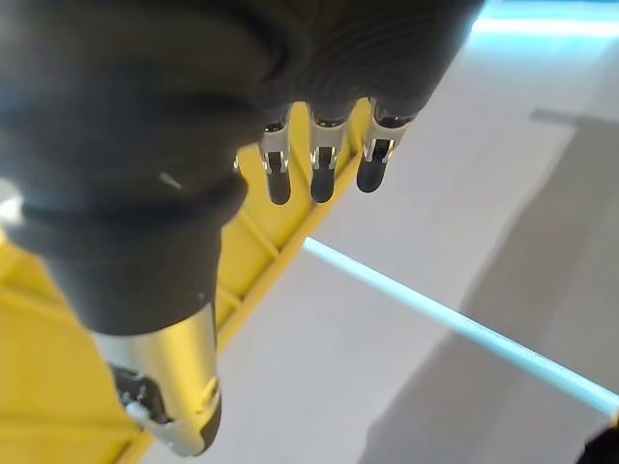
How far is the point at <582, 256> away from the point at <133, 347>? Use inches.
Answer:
40.2 inches
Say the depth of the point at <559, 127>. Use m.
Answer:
0.949 meters
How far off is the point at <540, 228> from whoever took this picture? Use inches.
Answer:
32.5 inches
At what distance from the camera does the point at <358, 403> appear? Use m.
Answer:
0.788 meters
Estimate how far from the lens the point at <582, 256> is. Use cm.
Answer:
75.2 centimeters
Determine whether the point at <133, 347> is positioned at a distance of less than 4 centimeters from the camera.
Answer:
No
